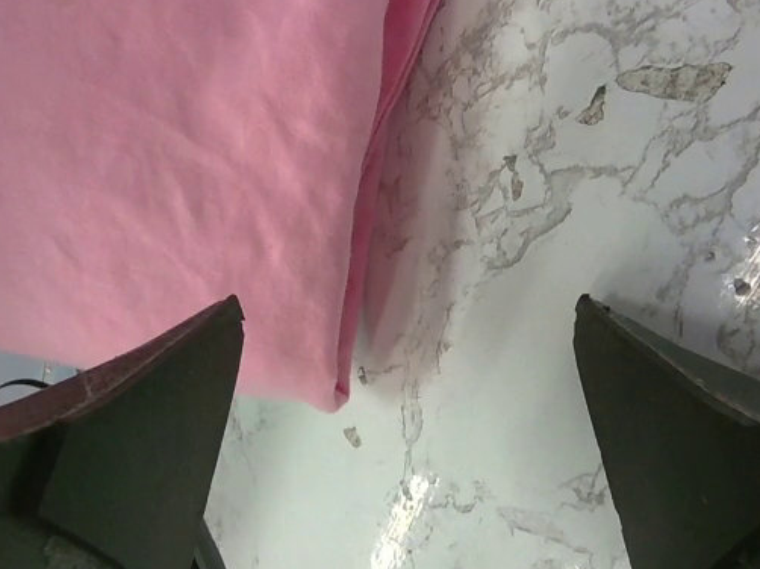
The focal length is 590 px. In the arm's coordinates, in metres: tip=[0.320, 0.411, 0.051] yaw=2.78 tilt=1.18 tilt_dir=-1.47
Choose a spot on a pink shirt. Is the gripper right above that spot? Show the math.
Pink shirt: pixel (147, 97)
Going straight down, the gripper lands at: (502, 314)
Offset right in the picture ≈ -0.085 m
Offset up in the picture ≈ 0.072 m
Picture right, in the arm's axes = (cos(yaw), sin(yaw)) = (cos(2.78), sin(2.78)) = (-0.935, 0.354)
Picture up, in the arm's axes = (-sin(yaw), cos(yaw)) = (-0.354, -0.935)
Move = offset right · picture right + offset up · picture up = -0.085 · (-0.935, 0.354) + 0.072 · (-0.354, -0.935) = (0.054, -0.097) m
Goal = tip + move = (0.320, 0.411) + (0.054, -0.097) = (0.374, 0.314) m
Distance to move = √(0.054² + (-0.097)²) = 0.111 m
Lined up (within 0.02 m)? 0.111 ≥ 0.02, so no
